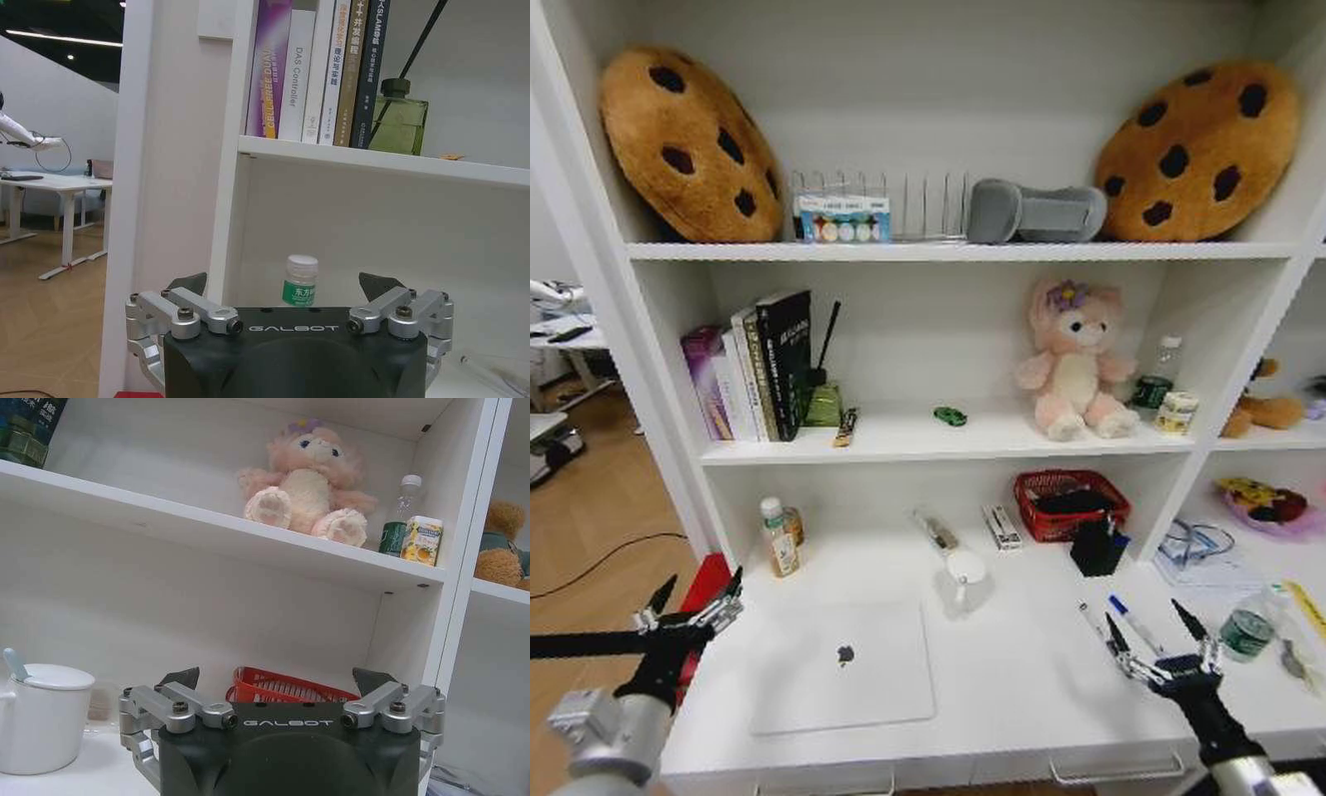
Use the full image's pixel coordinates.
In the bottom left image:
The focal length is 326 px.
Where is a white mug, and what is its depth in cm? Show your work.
Location: (37, 718)
Edges: (47, 665), (47, 771)
Span in the image = 771 - 665 = 106 px
True span: about 11.6 cm
Depth = focal length * true span / span in the image = 326 * 11.6 / 106 = 35.7 cm
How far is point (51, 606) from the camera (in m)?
0.685
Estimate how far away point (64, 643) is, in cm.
68.1
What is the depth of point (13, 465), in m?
0.456
